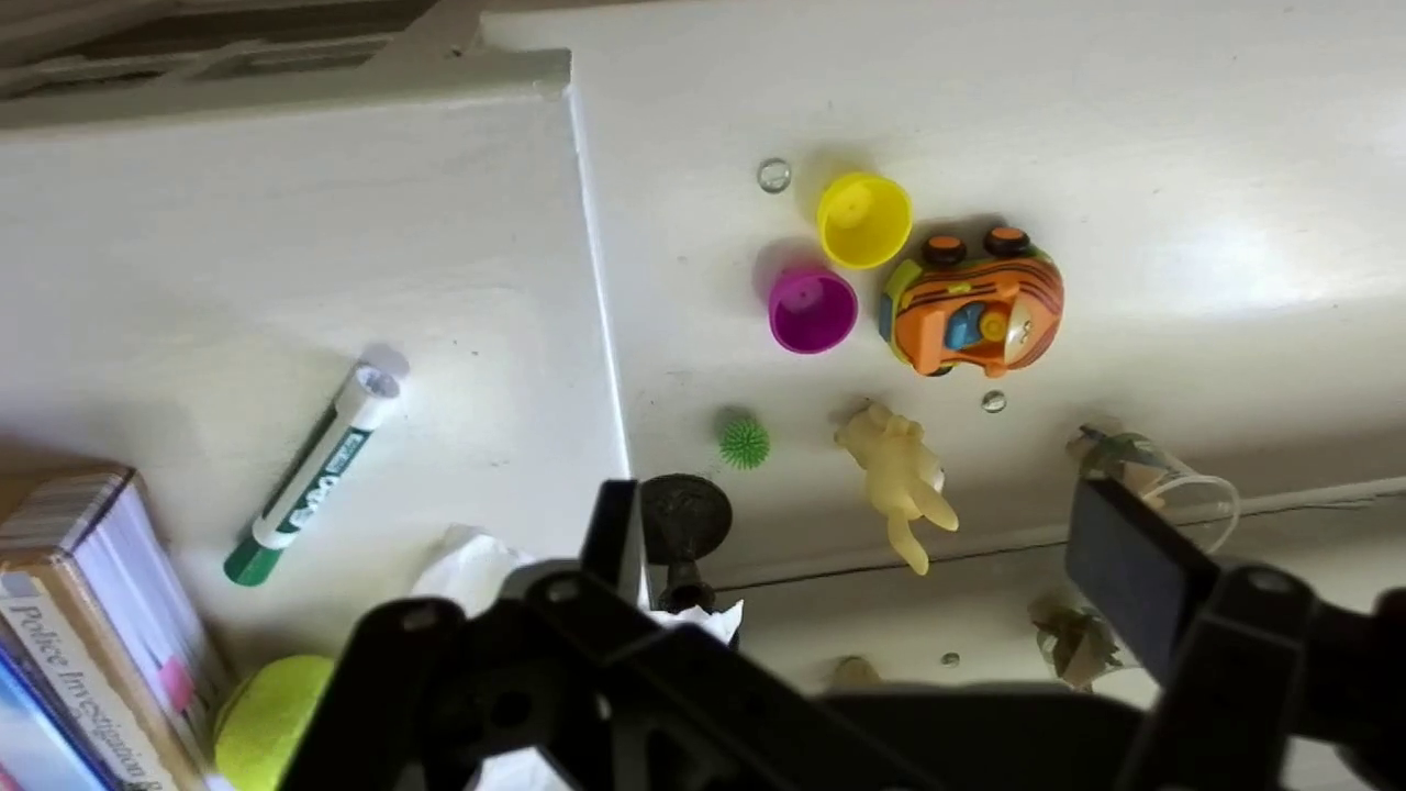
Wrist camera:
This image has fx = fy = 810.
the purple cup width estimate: 6 cm
